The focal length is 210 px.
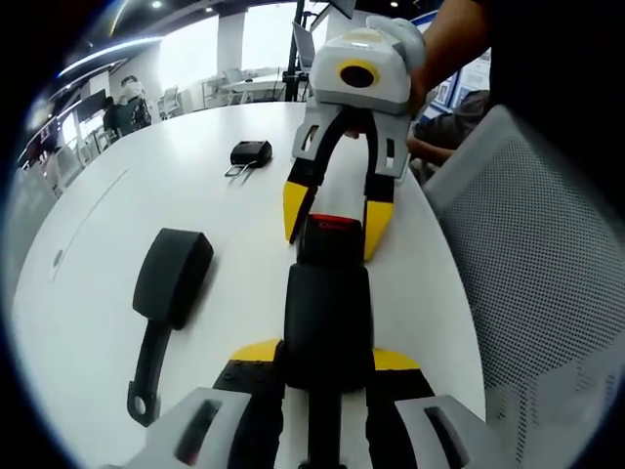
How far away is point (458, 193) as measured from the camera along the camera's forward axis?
0.700 feet

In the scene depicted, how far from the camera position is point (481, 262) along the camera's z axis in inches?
6.82

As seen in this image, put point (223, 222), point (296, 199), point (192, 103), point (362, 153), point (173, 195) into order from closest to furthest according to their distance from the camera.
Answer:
point (296, 199), point (223, 222), point (173, 195), point (362, 153), point (192, 103)

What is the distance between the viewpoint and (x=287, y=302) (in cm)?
11.3

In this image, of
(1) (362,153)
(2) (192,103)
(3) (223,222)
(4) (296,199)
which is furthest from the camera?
(2) (192,103)

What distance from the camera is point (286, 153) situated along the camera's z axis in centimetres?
28.3

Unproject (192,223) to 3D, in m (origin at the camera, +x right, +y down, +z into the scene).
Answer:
(-0.132, -0.026, 0.183)

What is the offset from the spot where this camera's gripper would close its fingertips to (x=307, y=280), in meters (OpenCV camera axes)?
(-0.011, -0.040, 0.001)

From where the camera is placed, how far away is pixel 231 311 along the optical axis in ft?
0.44

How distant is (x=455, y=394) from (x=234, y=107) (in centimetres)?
80.2

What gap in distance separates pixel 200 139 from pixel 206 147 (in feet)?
0.21

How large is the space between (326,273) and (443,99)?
243.0 cm

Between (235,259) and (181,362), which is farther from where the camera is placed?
(235,259)

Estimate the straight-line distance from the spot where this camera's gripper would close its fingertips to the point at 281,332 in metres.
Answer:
0.03

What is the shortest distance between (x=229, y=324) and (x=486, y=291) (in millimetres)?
238

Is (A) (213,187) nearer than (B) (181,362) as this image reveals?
No

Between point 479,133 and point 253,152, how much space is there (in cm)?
29.0

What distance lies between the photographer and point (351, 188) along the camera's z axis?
236 millimetres

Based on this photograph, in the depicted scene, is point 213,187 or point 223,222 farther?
point 213,187

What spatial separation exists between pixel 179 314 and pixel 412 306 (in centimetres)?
17.5

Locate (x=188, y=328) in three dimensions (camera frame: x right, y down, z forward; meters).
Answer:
(-0.096, 0.059, 0.120)

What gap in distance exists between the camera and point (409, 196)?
24.0cm

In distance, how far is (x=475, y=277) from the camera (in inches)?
6.97

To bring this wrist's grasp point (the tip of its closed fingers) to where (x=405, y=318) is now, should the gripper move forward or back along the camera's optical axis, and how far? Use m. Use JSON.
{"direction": "forward", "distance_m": 0.027}

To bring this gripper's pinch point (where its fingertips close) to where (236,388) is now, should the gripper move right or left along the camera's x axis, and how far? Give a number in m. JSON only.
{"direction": "left", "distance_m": 0.036}

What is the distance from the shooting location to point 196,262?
0.13 m

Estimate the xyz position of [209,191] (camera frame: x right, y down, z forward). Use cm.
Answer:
(-13.4, -6.7, 21.6)
